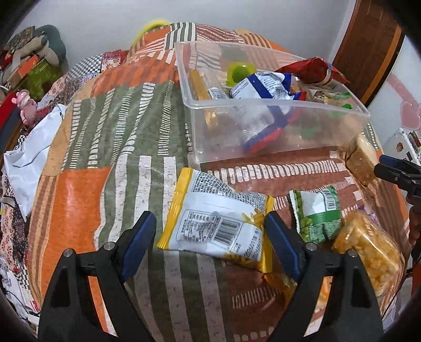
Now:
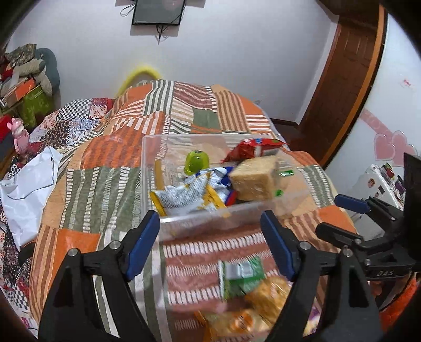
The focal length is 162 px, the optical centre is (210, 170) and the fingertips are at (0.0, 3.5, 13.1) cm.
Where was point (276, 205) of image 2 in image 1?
[345, 119]
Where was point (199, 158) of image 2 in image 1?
[246, 67]
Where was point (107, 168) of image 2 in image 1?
[126, 87]
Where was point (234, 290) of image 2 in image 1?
[316, 232]
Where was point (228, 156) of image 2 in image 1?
[282, 68]
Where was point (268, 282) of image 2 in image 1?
[359, 218]
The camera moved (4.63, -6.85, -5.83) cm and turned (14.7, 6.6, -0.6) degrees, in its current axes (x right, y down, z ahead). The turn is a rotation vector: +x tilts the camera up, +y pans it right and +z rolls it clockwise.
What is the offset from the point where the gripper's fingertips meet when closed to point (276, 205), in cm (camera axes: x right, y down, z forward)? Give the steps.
Match in image 1: (345, 119)
Lens distortion: too large to triangulate
Estimated depth ≈ 22.2 cm
Right of the camera ≈ 9.6 cm
Down from the camera ≈ 5.2 cm
Offset = (right, down, depth) − fingertips = (9.6, 5.2, 22.2) − (0.0, 3.5, 13.1) = (9.6, 1.7, 9.1) cm
If I closed now, would that point be between the fingertips? no
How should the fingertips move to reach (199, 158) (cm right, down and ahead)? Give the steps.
Match in image 1: (246, 67)
Lens distortion: too large to triangulate
Estimated depth ≈ 28.3 cm
Right of the camera = (x − centre x) × depth ÷ focal length = (199 − 210) × 28.3 ÷ 162 = -1.9 cm
Down from the camera = (y − centre y) × depth ÷ focal length = (158 − 170) × 28.3 ÷ 162 = -2.1 cm
Offset = (right, down, depth) − fingertips = (-1.9, -2.1, 28.3) − (0.0, 3.5, 13.1) = (-1.9, -5.6, 15.2) cm
If I closed now, would that point be between the fingertips? no
